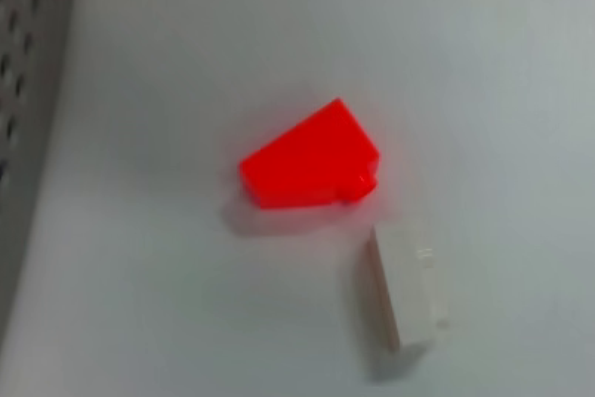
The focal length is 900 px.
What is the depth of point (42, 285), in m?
0.237
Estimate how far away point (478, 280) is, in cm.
23.5
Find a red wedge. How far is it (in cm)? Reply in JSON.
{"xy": [311, 157], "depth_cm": 22.8}
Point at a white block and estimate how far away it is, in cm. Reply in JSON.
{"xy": [407, 288], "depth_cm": 22.1}
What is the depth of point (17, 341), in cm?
23.4
